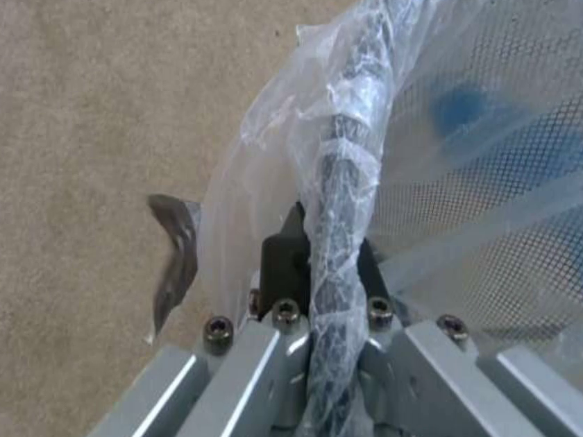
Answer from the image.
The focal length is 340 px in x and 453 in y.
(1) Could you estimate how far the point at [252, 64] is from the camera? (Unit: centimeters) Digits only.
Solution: 46.1
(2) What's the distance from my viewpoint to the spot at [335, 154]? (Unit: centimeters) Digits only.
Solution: 10.7
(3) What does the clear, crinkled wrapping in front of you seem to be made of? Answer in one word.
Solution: Plastic
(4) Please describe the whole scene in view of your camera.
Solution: Your metallic gripper, with visible bolts, is at the bottom of the view, and a long dark item wrapped in clear plastic runs up between its jaws. A plain tan surface fills the left side, with a small dark, shiny piece lying on it. On the right, a mesh-like material with blurry blue areas shows behind translucent plastic.
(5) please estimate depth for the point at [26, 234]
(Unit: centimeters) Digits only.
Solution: 35.4
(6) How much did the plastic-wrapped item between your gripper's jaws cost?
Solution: Can't tell from the photo.
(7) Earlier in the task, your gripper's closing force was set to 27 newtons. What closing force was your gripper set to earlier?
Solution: It was set to 27 newtons.
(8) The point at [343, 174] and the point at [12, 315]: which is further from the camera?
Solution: point at [12, 315]
